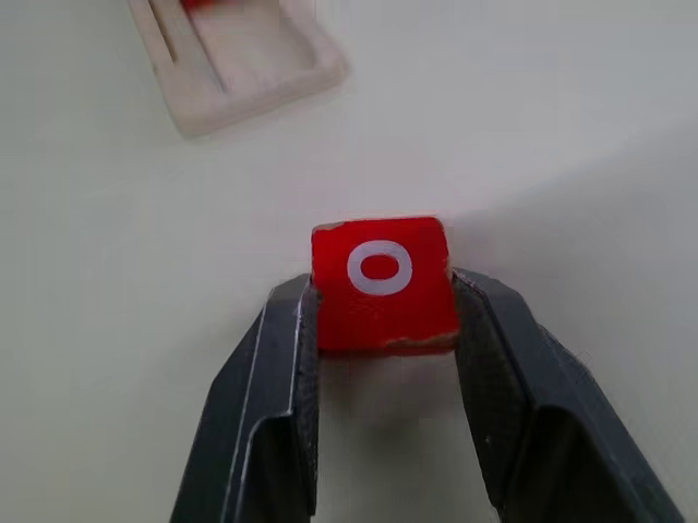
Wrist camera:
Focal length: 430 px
For this image, determine the depth of the spot at <153, 52>. Answer in centimeters.
=> 15.3 cm
How far does the camera sit from the spot at <276, 47>? Answer in centimeters.
=> 14.9 cm
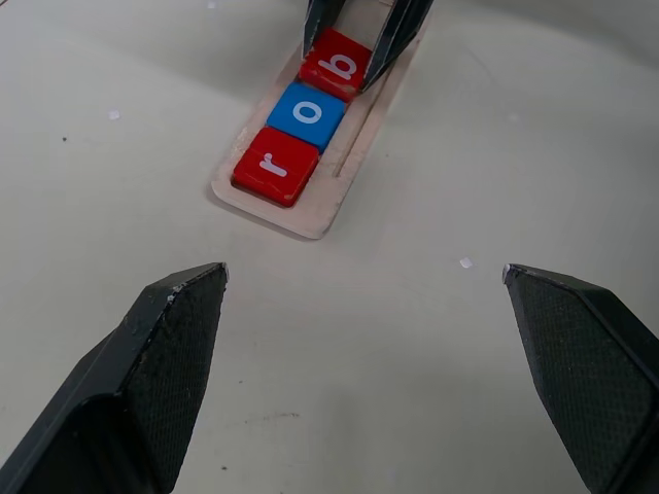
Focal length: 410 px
For this image, determine the depth of the spot at <242, 127>. Answer in centimeters.
=> 20.4 cm
How far does the camera sit from the spot at <262, 416>? Answer in centimeters.
=> 15.3 cm
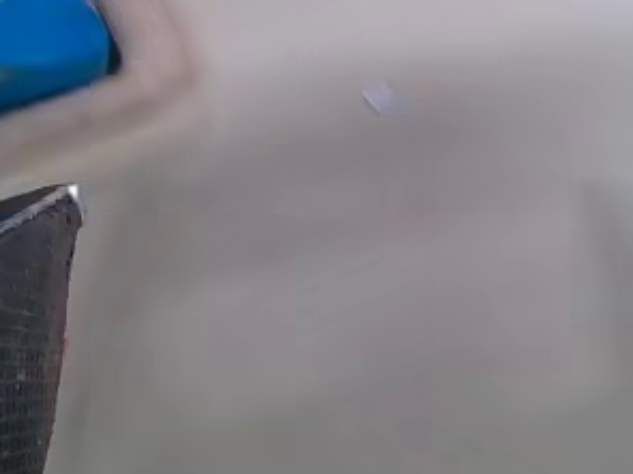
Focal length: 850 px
For this image, determine the depth of the spot at <595, 269>. Answer in centimeters.
=> 12.4 cm
How far does the camera sit from the spot at <204, 427>? Answer in centimeters.
=> 10.6 cm
